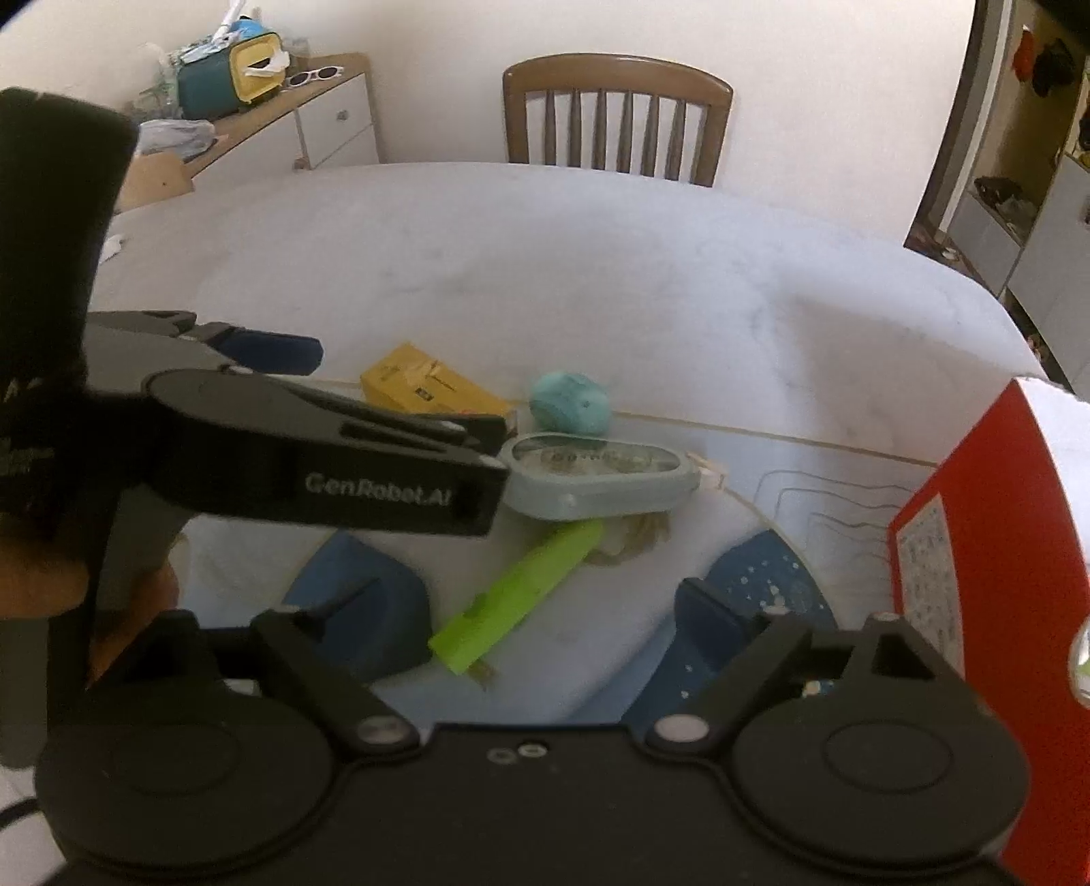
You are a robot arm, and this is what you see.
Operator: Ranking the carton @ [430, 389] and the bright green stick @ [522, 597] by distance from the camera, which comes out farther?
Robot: Probably the carton.
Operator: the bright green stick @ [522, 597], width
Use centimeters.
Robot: It measures about 1.7 centimeters.
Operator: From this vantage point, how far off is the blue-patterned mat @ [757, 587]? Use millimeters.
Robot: 202 millimeters, roughly.
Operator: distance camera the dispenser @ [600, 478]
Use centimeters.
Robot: Somewhere near 19.9 centimeters.
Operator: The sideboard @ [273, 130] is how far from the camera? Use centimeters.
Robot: It's roughly 62.2 centimeters from the lens.
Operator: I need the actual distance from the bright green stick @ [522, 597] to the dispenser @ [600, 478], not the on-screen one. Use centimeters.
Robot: That's roughly 5.6 centimeters.
